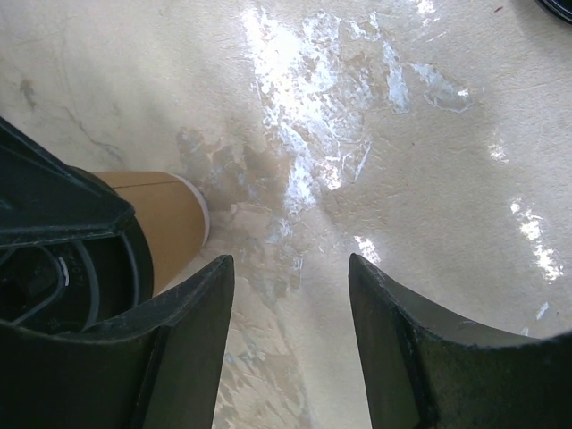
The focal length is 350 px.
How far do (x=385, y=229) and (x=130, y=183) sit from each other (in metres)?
0.132

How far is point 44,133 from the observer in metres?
0.280

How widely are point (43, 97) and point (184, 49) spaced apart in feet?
0.464

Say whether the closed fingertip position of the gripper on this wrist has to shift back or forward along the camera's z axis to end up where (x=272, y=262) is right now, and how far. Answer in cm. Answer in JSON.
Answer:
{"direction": "forward", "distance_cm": 7.5}

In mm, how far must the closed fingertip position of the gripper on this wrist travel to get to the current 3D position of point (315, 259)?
65

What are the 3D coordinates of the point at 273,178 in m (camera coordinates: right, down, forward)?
(-0.012, -0.025, 0.209)

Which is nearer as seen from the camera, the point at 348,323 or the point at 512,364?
the point at 512,364

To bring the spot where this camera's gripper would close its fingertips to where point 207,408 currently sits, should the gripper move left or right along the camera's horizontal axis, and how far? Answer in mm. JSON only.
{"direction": "left", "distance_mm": 24}

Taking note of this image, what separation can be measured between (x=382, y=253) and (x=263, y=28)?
0.456ft

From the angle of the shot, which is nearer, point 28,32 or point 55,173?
point 55,173

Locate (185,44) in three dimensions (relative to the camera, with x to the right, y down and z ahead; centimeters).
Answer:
(-6.5, -10.6, 21.0)

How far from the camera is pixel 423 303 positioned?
91mm

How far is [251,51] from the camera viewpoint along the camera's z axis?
19.5 cm

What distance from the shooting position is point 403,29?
0.536ft

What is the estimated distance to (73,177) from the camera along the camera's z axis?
133 mm

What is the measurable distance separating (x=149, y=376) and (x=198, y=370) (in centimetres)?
3.4

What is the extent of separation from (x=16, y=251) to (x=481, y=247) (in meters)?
0.211

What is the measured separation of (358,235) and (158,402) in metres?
0.146

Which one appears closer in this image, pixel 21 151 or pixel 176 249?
pixel 21 151

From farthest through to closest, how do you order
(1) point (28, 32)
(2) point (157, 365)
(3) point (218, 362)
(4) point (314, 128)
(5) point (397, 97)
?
(1) point (28, 32) → (4) point (314, 128) → (5) point (397, 97) → (3) point (218, 362) → (2) point (157, 365)

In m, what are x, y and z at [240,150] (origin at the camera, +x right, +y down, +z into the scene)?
(-0.032, -0.042, 0.213)

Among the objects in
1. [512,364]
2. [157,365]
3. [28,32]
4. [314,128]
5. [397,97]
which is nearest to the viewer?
[512,364]

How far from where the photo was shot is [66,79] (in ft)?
0.839

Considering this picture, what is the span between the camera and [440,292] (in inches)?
7.38

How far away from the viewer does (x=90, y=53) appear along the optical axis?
0.241 meters

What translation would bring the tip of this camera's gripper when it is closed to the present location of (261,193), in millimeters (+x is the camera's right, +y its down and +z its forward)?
(-18, -34, 66)

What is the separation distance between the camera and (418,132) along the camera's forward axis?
17.2 centimetres
